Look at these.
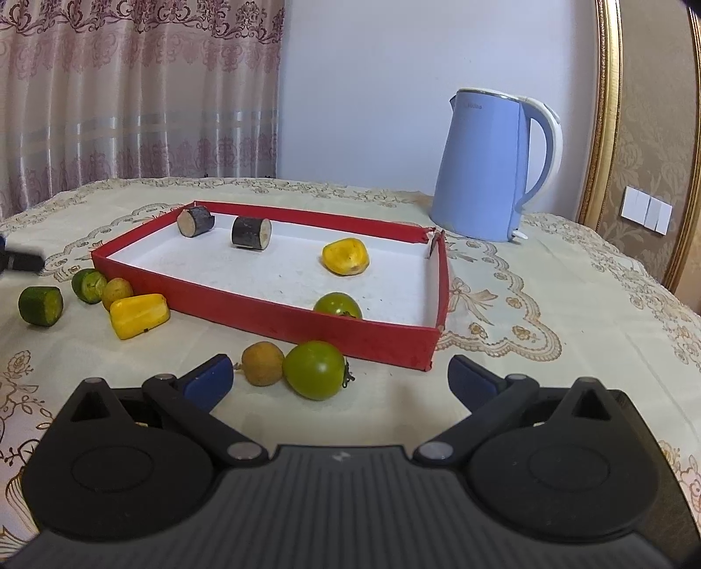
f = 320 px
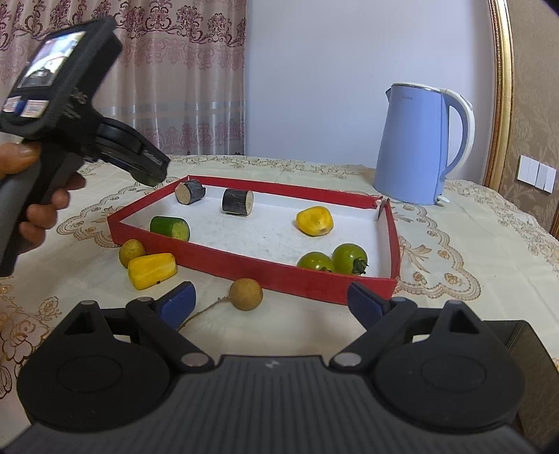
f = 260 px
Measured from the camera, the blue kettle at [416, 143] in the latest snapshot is 16.1in away.
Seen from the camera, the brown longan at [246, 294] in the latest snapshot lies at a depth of 7.5in.
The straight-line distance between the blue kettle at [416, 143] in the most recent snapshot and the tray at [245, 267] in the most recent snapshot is 15.3in.
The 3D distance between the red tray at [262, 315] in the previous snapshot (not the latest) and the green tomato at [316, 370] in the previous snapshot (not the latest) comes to 2.5in.
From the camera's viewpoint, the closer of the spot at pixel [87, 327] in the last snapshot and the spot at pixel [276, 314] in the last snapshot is the spot at pixel [87, 327] in the last snapshot.
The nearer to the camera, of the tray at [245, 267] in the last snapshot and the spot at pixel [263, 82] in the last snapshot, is the tray at [245, 267] in the last snapshot.
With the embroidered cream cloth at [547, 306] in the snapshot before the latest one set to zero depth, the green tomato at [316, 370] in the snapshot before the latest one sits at -4.9in.
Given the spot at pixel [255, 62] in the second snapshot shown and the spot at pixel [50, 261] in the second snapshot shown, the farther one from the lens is the spot at pixel [255, 62] in the second snapshot shown.
